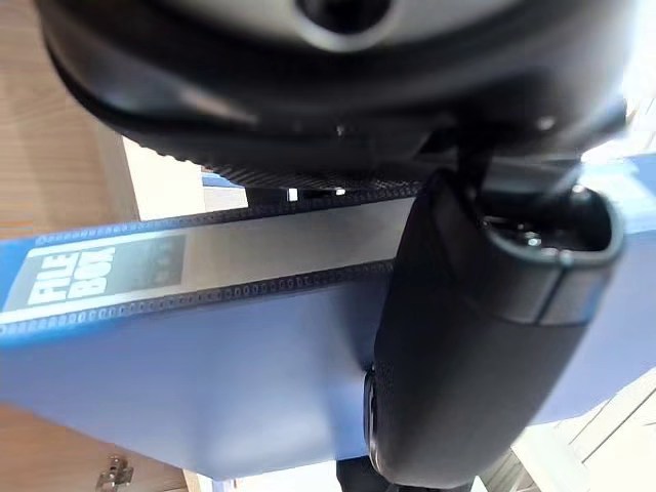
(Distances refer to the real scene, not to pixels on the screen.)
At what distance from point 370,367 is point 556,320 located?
0.229 feet

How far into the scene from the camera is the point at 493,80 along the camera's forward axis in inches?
1.67

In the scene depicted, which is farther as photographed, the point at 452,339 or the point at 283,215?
the point at 283,215

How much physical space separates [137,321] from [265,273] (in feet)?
0.102

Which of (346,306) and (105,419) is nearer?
(346,306)

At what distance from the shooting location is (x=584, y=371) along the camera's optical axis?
13.0 centimetres

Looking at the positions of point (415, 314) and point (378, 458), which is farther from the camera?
point (378, 458)

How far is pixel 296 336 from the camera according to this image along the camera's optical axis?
8.3cm

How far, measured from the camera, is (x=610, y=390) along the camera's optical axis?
0.154 m

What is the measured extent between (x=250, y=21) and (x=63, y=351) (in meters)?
0.080

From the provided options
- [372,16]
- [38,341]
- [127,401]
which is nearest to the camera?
[372,16]

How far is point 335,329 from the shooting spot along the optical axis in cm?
8.3

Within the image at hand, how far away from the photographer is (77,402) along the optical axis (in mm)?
91

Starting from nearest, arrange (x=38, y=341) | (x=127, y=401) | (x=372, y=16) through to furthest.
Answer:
1. (x=372, y=16)
2. (x=38, y=341)
3. (x=127, y=401)

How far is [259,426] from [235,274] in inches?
3.48

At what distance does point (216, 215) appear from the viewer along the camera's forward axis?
84mm

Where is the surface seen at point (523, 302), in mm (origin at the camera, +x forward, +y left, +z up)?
(42, -25, -6)

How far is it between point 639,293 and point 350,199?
0.311 feet

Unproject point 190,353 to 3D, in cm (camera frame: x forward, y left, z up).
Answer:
(8.2, 4.0, -2.4)

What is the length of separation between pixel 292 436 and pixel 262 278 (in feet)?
0.342

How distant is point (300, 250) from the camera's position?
7.6cm

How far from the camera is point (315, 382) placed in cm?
10.6

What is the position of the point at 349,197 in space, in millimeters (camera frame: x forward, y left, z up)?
(83, -2, 17)
